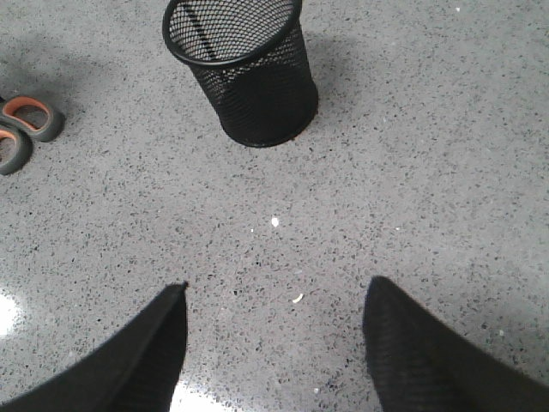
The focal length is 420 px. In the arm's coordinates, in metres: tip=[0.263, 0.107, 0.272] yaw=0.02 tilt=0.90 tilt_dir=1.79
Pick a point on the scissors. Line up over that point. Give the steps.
Scissors: at (18, 129)
Where the gripper would land: (343, 375)
Offset right in the image ~ -0.269 m
Offset up in the image ~ 0.219 m
Image right, in the arm's axes = (cos(yaw), sin(yaw)) = (cos(0.02), sin(0.02)) = (1.000, 0.020)
Image up, in the arm's axes = (-sin(yaw), cos(yaw)) = (-0.020, 1.000)
Move = offset right * image right + offset up * image up = -0.269 * (1.000, 0.020) + 0.219 * (-0.020, 1.000) = (-0.273, 0.214) m
New position = tip + move = (0.263, 0.107) + (-0.273, 0.214) = (-0.010, 0.321) m
Length of the move = sqrt((-0.273)**2 + 0.214**2) = 0.347 m
Already lined up (within 0.02 m)? 0.347 >= 0.02, so no
